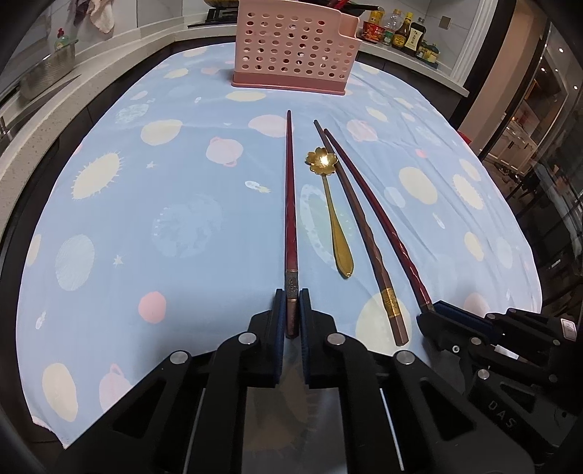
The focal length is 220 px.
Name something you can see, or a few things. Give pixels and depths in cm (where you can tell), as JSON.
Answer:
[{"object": "blue patterned cloth", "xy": [182, 218], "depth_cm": 14.4}, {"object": "gold flower-bowled spoon", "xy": [321, 160], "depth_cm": 18.6}, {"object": "pink perforated utensil holder", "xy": [295, 47], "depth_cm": 22.9}, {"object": "metal bowl", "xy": [43, 69]}]

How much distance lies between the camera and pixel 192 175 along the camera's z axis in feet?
0.544

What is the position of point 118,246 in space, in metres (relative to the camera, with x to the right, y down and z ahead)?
(-0.123, 0.007, 0.124)

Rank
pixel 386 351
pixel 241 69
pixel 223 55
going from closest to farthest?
pixel 386 351 → pixel 241 69 → pixel 223 55

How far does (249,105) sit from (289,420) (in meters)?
0.301

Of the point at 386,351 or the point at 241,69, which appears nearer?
the point at 386,351

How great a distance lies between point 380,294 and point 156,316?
0.141 m

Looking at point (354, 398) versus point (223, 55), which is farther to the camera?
point (223, 55)

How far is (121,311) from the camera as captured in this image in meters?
0.103

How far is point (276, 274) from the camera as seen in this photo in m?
0.135

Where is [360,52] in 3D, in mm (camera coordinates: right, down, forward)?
(258, -692, 600)

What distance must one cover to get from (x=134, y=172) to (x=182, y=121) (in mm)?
87

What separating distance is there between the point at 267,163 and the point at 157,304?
0.139 m

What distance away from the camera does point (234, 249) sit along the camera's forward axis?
0.455ft

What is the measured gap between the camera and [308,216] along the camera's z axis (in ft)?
0.532

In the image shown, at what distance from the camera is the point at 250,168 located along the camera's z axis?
17.9cm

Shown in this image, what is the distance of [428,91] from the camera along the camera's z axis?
0.733 meters

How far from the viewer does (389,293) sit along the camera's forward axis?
0.137m
